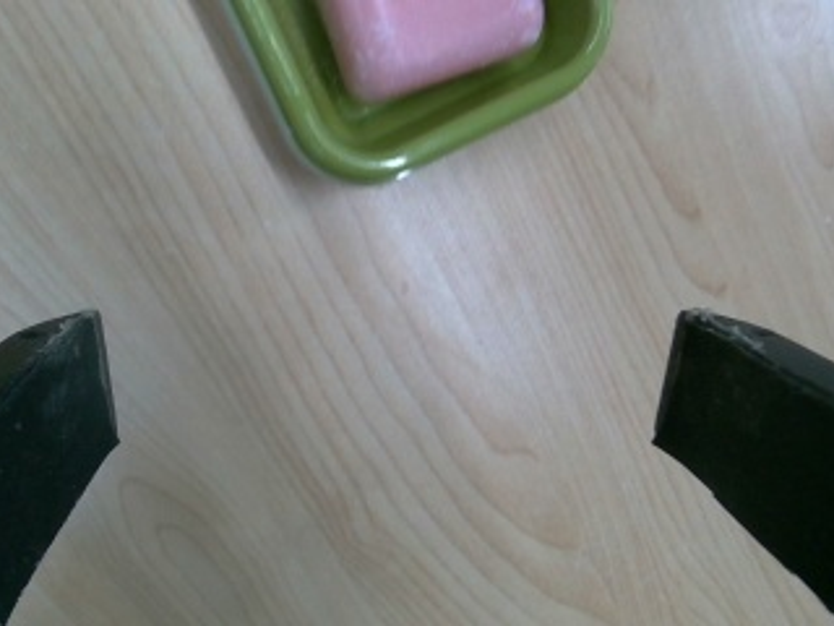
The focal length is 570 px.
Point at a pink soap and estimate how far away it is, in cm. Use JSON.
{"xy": [410, 43], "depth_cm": 13.3}
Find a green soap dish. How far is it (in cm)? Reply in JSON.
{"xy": [368, 142], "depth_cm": 14.5}
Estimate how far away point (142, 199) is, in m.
0.171
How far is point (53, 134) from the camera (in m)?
0.164
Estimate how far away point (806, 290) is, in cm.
21.2
